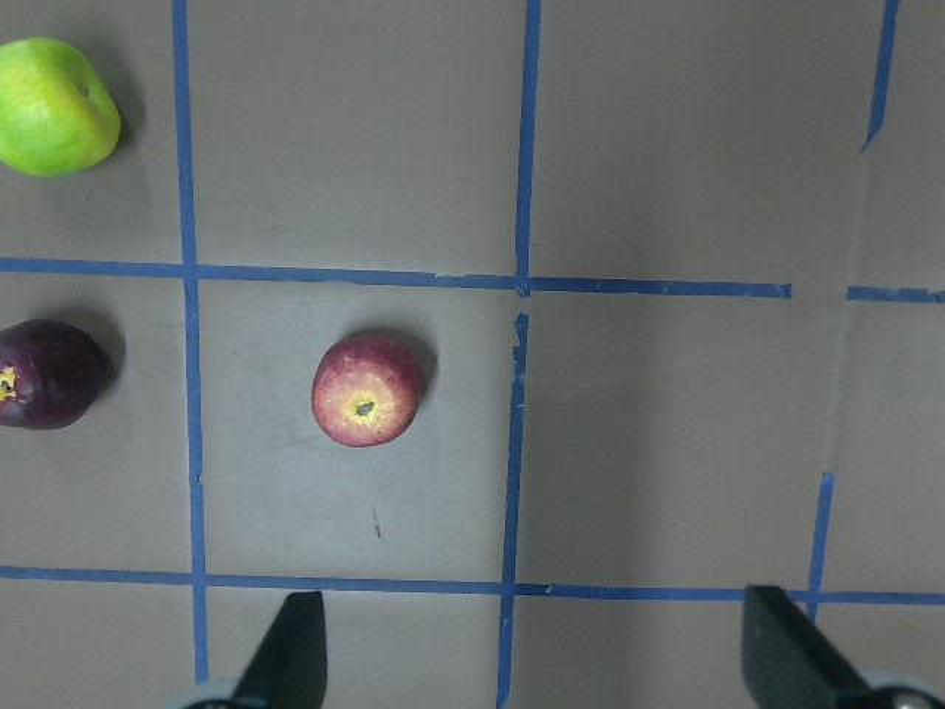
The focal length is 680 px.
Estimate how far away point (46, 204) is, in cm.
48.7
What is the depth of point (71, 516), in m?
0.53
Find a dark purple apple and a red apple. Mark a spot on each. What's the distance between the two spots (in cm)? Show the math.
Dark purple apple: pixel (47, 372), depth ≈ 44.0 cm
Red apple: pixel (366, 390), depth ≈ 44.5 cm
Difference in the image plane ≈ 20.5 cm
Depth difference = 44.5 − 44.0 = 0.5 cm
Distance = √(difference in the image plane² + depth difference²) = √(20.5² + 0.5²) = 20.5 cm
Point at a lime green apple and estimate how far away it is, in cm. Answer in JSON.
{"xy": [56, 105], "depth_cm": 40.9}
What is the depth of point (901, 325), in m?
0.50
